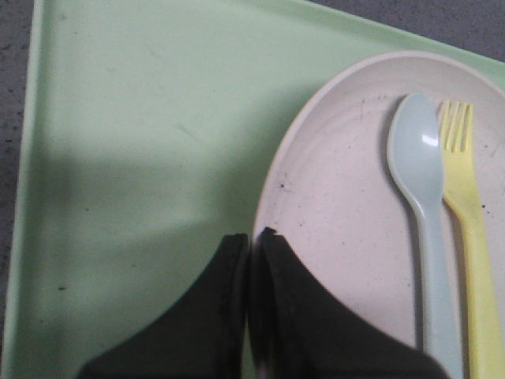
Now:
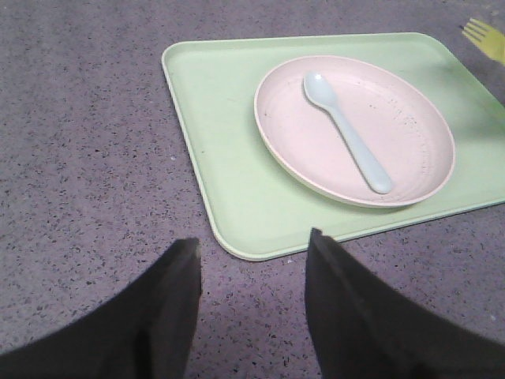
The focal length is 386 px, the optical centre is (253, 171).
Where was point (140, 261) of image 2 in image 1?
out of view
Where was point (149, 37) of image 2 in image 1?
out of view
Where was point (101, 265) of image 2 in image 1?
out of view
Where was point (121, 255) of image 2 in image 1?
out of view
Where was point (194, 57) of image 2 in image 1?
out of view
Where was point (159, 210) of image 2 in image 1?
out of view
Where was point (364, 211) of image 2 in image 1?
out of view
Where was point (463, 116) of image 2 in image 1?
out of view
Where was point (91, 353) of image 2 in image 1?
on the gripper
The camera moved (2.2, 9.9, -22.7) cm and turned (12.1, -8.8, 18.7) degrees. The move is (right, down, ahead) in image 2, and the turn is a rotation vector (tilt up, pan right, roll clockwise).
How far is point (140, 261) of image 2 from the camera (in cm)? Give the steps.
Match in image 1: out of view, so can't triangulate
Depth by eye ≈ 28.0 cm
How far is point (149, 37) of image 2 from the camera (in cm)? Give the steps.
Match in image 1: out of view, so can't triangulate
Depth by eye ≈ 44.5 cm
